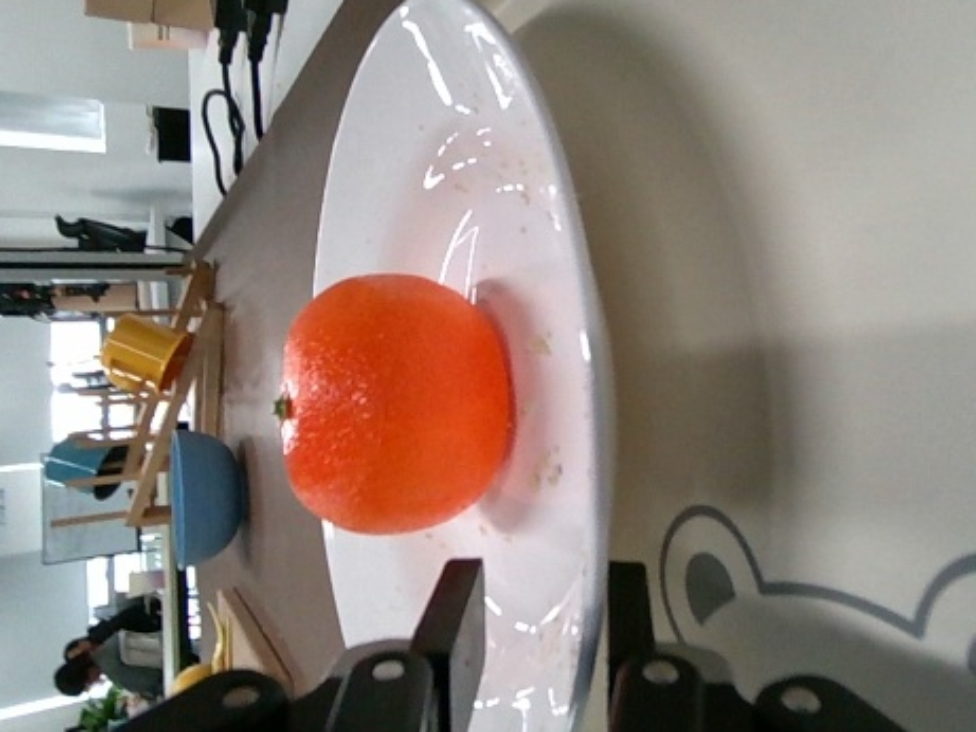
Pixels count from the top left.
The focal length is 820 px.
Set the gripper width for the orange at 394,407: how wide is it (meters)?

About 0.063 m.

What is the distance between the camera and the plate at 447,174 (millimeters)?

About 254 mm.

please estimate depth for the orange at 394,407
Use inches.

About 8.3 in.

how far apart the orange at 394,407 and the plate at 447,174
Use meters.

About 0.081 m.

